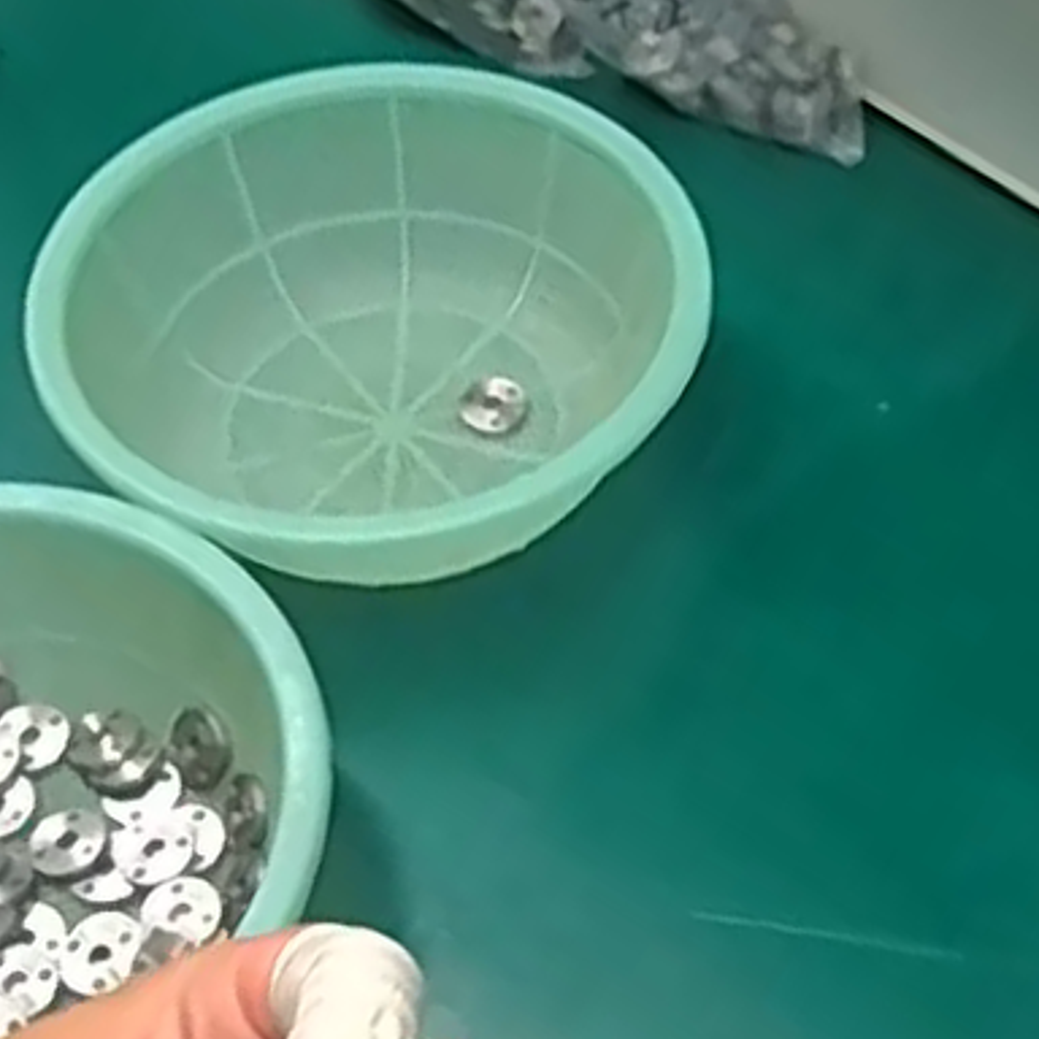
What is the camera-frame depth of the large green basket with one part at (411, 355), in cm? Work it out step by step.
Edge pixels: (23, 314), (714, 314)
True size parallel to the image plane ≈ 20.6 cm
Size in pixels = 714 - 23 = 691 px
Focal length ≈ 1610 px
Depth = focal length · true size / size in pixels = 1610 · 20.6 / 691 = 48.0 cm
